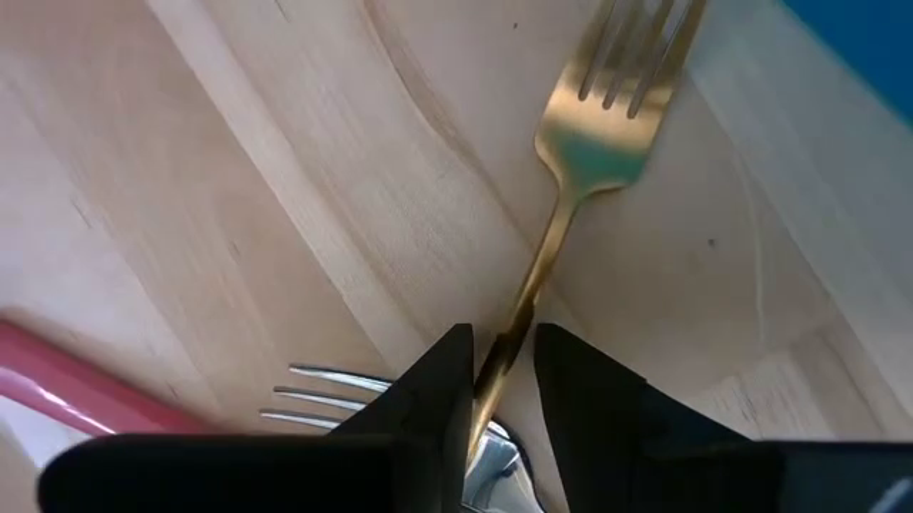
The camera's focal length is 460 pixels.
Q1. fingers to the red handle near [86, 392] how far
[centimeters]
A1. 11 cm

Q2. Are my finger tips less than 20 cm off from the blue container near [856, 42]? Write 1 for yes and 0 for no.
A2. 1

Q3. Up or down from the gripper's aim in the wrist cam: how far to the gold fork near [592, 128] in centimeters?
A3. 5 cm up

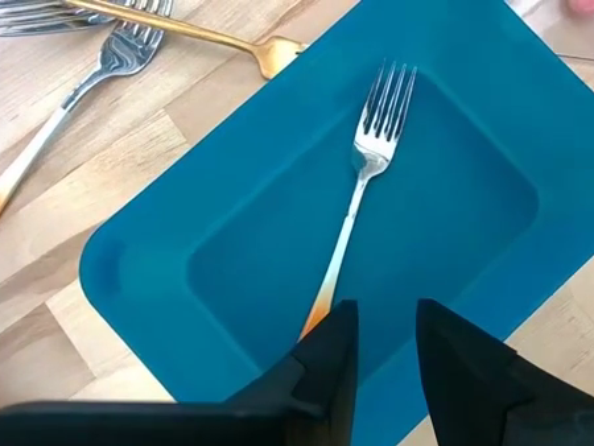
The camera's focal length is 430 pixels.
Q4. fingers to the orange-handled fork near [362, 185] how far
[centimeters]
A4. 12 cm

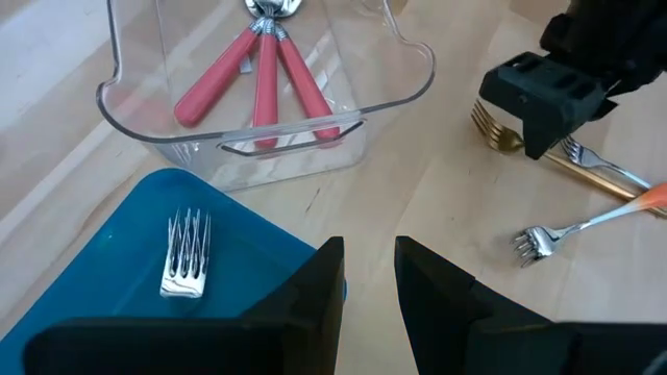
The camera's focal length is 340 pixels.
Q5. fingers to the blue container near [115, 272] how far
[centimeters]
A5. 16 cm

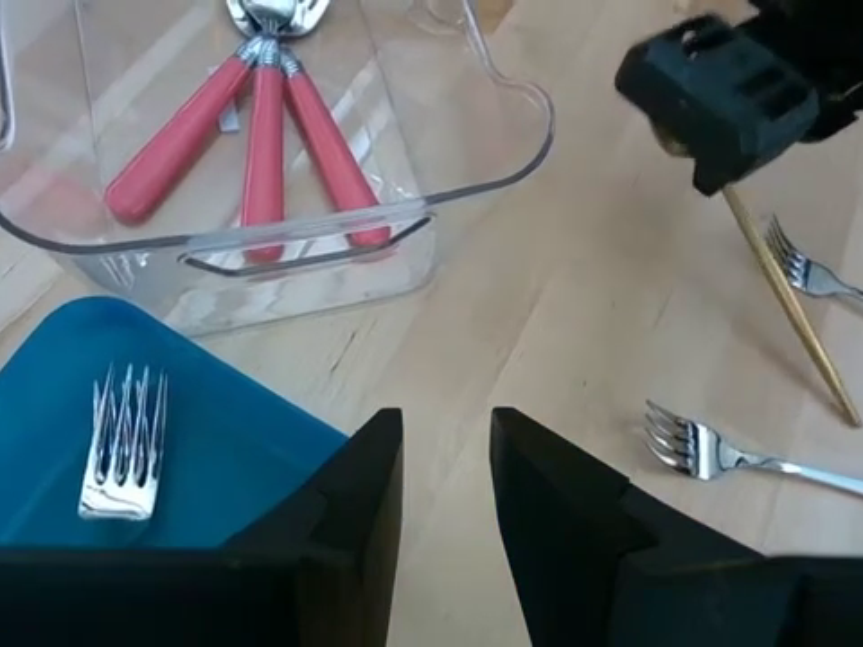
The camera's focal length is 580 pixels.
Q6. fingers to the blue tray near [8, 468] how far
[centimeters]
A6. 17 cm

